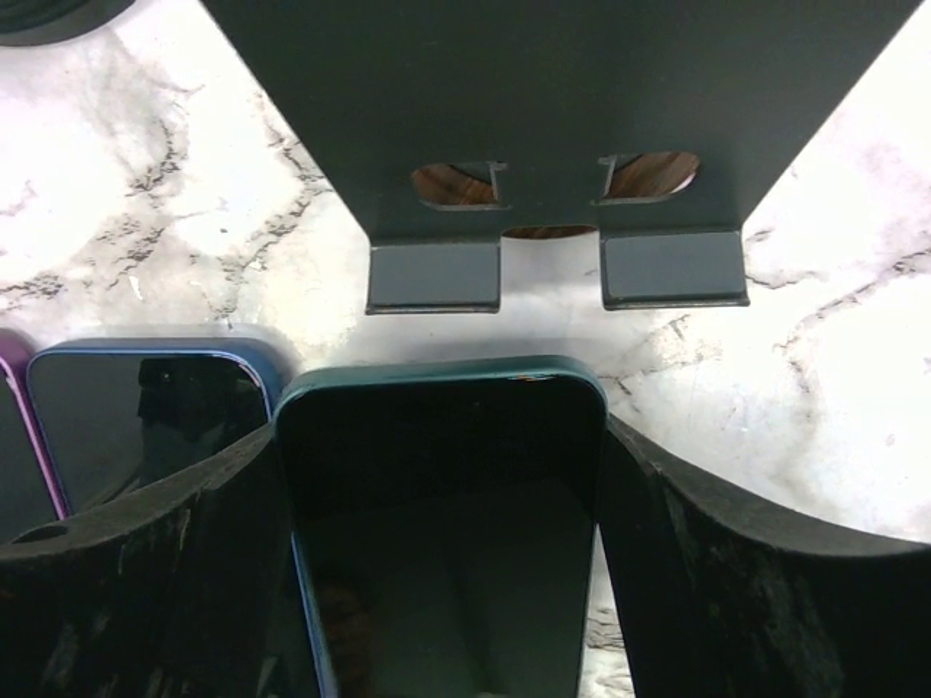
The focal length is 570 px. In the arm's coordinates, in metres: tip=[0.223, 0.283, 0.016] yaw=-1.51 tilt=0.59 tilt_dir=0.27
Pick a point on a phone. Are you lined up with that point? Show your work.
Phone: pixel (441, 479)
Going straight down, the gripper lands at: (446, 427)
Error right in the picture ≈ 0.002 m
Error up in the picture ≈ -0.004 m
Picture right, in the arm's axes = (cos(yaw), sin(yaw)) = (cos(-1.51), sin(-1.51)) = (0.061, -0.998)
Picture up, in the arm's axes = (-sin(yaw), cos(yaw)) = (0.998, 0.061)
Move = error right × picture right + error up × picture up = 0.002 × (0.061, -0.998) + (-0.004) × (0.998, 0.061) = (-0.004, -0.002) m
Target = tip + move = (0.223, 0.283) + (-0.004, -0.002) = (0.219, 0.281) m
Length of the move = √((-0.004)² + (-0.002)²) = 0.004 m
Lined up (within 0.02 m)? 0.004 < 0.02, so yes
